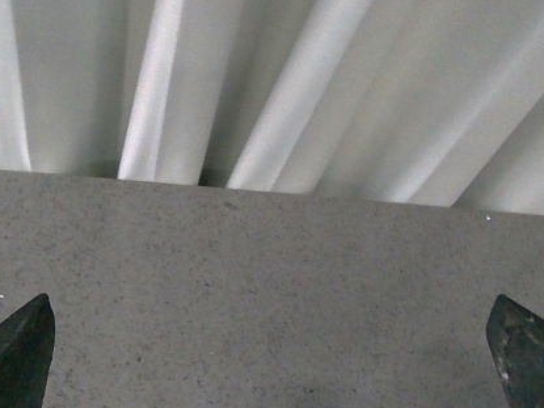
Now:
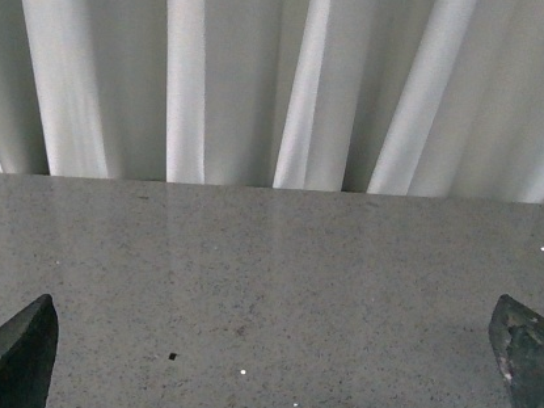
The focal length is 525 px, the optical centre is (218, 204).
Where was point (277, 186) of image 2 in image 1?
[122, 177]
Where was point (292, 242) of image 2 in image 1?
[132, 266]
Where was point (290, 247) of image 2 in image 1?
[127, 275]
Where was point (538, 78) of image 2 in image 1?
[424, 80]
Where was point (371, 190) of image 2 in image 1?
[232, 185]
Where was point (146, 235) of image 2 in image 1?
out of view
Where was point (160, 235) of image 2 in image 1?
out of view
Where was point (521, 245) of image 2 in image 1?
[379, 265]
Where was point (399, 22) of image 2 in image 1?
[277, 3]
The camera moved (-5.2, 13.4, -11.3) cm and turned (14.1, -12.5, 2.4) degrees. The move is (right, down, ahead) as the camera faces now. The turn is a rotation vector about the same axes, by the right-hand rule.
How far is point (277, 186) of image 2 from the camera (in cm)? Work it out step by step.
In image 1: (122, 177)
Lens distortion: small
Corrected for the turn = (122, 177) rotated by (-14.1, 12.5, -2.4) degrees = (239, 309)
Shift in y = 309 - 186 = 123 px
Pixels from centre = 309 - 204 = 105 px
Depth = (focal length * move down - pixels from centre * move ahead) / shift = (525 * 13.4 - 105 * (-11.3)) / 123 = (7035 - (-1186.5)) / 123 = 8221.5 / 123 = 66.8 cm
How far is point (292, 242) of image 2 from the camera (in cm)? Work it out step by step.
In image 1: (132, 266)
Lens distortion: small
Corrected for the turn = (132, 266) rotated by (-14.1, 12.5, -2.4) degrees = (252, 404)
Shift in y = 404 - 242 = 162 px
Pixels from centre = 404 - 204 = 200 px
Depth = (focal length * move down - pixels from centre * move ahead) / shift = (525 * 13.4 - 200 * (-11.3)) / 162 = (7035 - (-2260)) / 162 = 9295 / 162 = 57.4 cm
